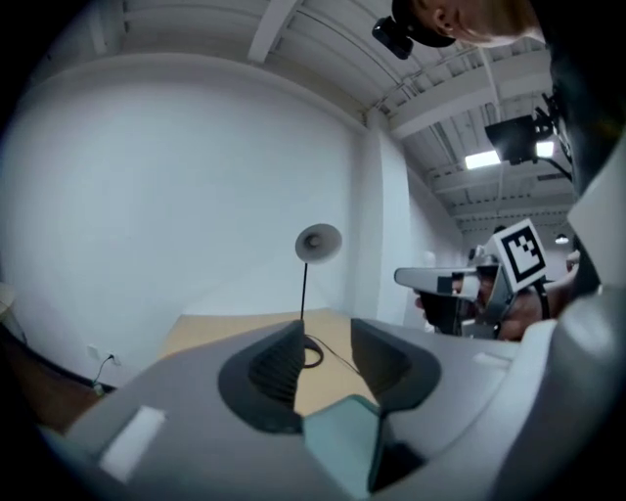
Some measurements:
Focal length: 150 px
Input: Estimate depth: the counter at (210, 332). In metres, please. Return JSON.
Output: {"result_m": 0.507}
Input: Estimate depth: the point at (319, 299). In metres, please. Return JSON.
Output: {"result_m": 1.032}
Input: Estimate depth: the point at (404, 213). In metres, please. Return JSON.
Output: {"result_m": 1.276}
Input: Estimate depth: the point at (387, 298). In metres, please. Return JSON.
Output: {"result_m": 1.101}
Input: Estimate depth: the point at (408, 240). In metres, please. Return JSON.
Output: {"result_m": 1.290}
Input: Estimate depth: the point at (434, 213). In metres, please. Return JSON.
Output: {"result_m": 2.414}
